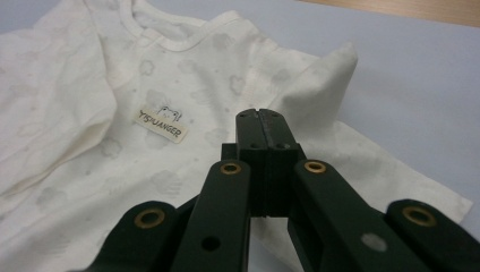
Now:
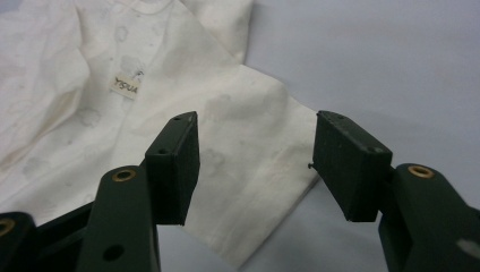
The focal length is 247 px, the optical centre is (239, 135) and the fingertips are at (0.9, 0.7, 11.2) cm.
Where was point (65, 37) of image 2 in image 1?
[86, 64]
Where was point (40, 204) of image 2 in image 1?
[54, 239]
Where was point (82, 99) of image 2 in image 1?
[108, 130]
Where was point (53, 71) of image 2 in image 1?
[75, 98]
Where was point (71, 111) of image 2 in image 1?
[97, 141]
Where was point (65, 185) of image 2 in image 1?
[84, 219]
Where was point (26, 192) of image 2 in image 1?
[42, 225]
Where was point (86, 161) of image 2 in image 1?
[111, 195]
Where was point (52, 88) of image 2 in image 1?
[71, 114]
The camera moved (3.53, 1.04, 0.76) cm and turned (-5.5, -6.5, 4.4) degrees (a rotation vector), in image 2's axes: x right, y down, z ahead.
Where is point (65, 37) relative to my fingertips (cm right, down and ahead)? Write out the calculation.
In image 1: (86, 64)
Lens distortion: small
Without the rotation = (86, 64) rotated by (5.5, 6.5, -4.4) degrees = (113, 54)
Shift in x = 113 - 65 = 48 px
Pixels from centre = 113 - 239 = -126 px
Depth = (focal length * move right - pixels from centre * move ahead) / shift = (247 * 3.53 - (-126) * 0.76) / 48 = (871.91 - (-95.76)) / 48 = 967.67 / 48 = 20.2 cm
Right of the camera: about -14.4 cm
Down from the camera: about -8.1 cm
Offset = (right, down, depth) - fingertips = (-14.4, -8.1, 20.2) - (0.9, 0.7, 11.2) = (-15.3, -8.8, 9.0) cm
Is that point where the fingertips would close? no
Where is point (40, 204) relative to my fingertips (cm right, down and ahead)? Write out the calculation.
In image 1: (54, 239)
Lens distortion: small
Without the rotation = (54, 239) rotated by (5.5, 6.5, -4.4) degrees = (106, 217)
Shift in x = 106 - 40 = 66 px
Pixels from centre = 106 - 239 = -133 px
Depth = (focal length * move right - pixels from centre * move ahead) / shift = (247 * 3.53 - (-133) * 0.76) / 66 = (871.91 - (-101.08)) / 66 = 972.99 / 66 = 14.7 cm
Right of the camera: about -12.0 cm
Down from the camera: about 4.1 cm
Offset = (right, down, depth) - fingertips = (-12.0, 4.1, 14.7) - (0.9, 0.7, 11.2) = (-12.9, 3.4, 3.5) cm
Is that point where the fingertips would close? no
